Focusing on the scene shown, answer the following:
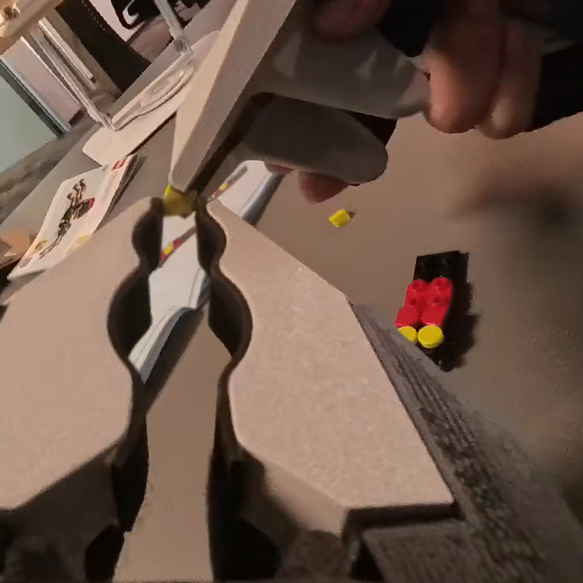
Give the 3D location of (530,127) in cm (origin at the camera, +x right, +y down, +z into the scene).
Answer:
(8.0, -5.8, 20.7)

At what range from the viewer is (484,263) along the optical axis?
0.219 m

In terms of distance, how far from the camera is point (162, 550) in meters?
0.199

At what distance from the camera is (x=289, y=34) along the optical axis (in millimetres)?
150

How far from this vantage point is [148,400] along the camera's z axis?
25.8cm

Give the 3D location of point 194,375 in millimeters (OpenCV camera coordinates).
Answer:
(-49, 39, 255)

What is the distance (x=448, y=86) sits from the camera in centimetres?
19.0

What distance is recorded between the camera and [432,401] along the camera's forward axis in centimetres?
8.5

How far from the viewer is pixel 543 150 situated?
0.803 ft

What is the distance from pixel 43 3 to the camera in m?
0.462

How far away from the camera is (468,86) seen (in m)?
0.188
